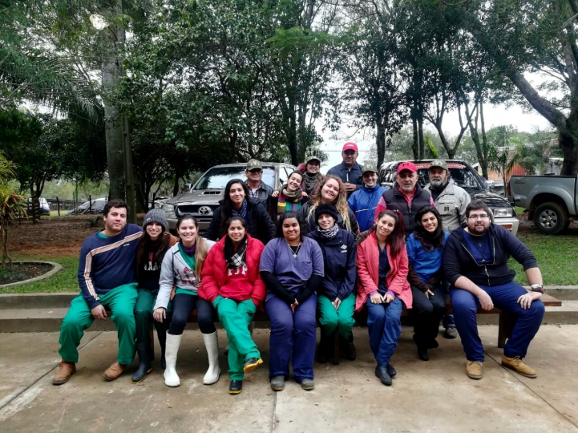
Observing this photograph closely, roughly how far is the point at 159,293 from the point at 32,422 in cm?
134

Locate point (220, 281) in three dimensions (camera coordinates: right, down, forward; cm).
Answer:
(-63, 60, 413)

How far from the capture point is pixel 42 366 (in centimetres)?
429

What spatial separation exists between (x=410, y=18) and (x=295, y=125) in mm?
4816

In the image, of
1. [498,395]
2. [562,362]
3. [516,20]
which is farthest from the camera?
[516,20]

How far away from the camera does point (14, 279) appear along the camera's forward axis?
7.00m

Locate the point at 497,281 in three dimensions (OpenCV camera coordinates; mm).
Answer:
(1950, 611, 4238)

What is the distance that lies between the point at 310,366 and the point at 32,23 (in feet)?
25.2

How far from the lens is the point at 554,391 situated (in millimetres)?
3676

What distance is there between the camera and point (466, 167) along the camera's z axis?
8.59m

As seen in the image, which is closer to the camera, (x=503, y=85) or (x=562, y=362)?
(x=562, y=362)

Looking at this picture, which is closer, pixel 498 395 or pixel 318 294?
pixel 498 395

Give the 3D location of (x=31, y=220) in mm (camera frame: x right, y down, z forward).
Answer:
(-12541, 176, 22078)

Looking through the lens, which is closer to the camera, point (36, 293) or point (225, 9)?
point (36, 293)

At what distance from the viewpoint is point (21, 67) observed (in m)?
7.59

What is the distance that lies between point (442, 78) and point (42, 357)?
11094 mm

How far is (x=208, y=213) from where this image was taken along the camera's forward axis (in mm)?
7867

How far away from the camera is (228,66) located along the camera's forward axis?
12180 mm

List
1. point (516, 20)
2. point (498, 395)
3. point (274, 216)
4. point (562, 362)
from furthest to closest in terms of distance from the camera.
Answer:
point (516, 20), point (274, 216), point (562, 362), point (498, 395)

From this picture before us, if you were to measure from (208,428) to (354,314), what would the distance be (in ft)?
5.65

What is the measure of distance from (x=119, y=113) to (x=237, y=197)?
8999 millimetres

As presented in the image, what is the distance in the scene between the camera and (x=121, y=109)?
12008mm

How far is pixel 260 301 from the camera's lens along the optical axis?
4102 mm
